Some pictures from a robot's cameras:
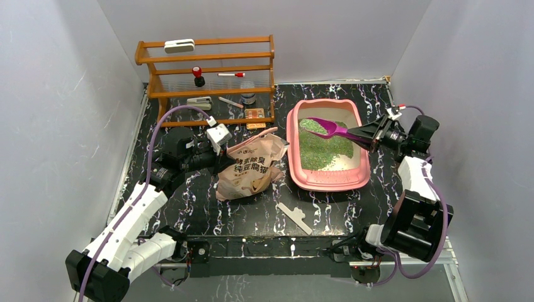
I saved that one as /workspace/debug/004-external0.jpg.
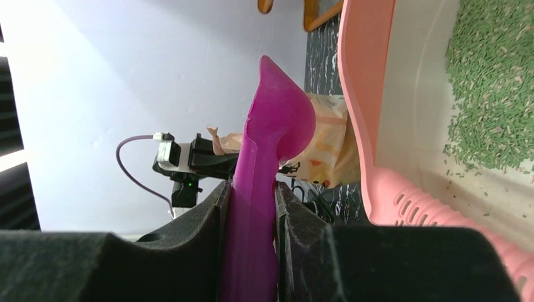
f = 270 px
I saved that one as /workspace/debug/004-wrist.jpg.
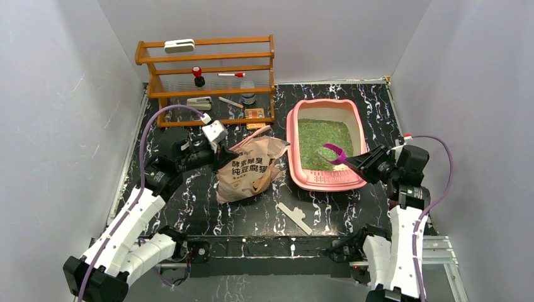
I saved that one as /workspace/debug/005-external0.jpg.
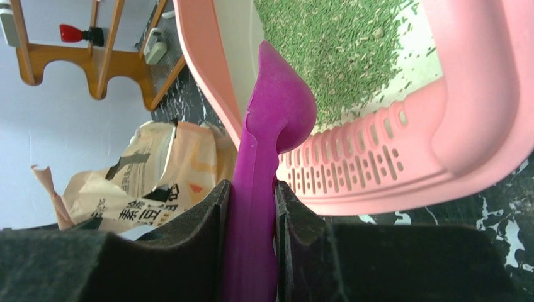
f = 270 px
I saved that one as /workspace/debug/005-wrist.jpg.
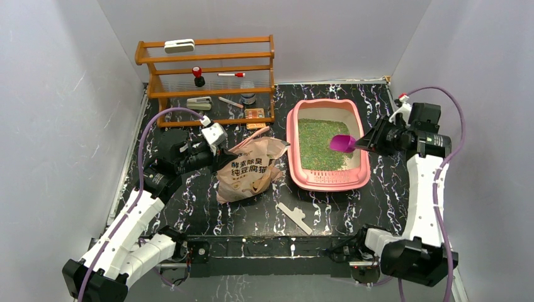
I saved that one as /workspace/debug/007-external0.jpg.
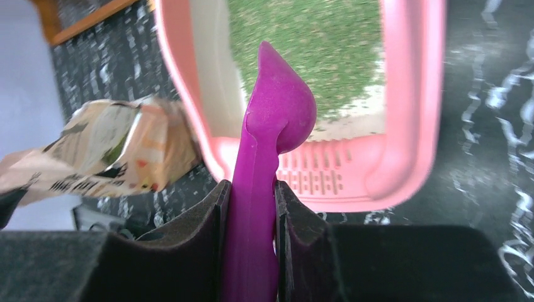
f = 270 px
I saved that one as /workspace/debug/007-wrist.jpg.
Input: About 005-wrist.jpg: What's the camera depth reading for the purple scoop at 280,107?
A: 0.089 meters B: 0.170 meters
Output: B: 0.170 meters
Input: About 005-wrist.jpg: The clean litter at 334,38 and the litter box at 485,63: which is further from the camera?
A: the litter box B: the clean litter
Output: B: the clean litter
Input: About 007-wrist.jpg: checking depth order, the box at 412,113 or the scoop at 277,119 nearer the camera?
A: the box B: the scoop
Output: B: the scoop
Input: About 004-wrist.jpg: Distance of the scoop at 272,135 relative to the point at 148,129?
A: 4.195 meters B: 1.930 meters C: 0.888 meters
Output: C: 0.888 meters
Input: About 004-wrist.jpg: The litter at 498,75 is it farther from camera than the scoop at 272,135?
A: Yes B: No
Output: A: Yes
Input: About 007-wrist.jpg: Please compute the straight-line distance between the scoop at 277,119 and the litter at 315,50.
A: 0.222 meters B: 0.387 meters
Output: A: 0.222 meters
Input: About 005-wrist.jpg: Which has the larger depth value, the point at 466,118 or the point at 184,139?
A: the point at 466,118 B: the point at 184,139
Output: B: the point at 184,139
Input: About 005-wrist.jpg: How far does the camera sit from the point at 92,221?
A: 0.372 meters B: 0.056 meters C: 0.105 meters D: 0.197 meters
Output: A: 0.372 meters
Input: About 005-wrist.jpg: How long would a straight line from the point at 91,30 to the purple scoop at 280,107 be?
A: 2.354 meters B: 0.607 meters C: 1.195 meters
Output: B: 0.607 meters
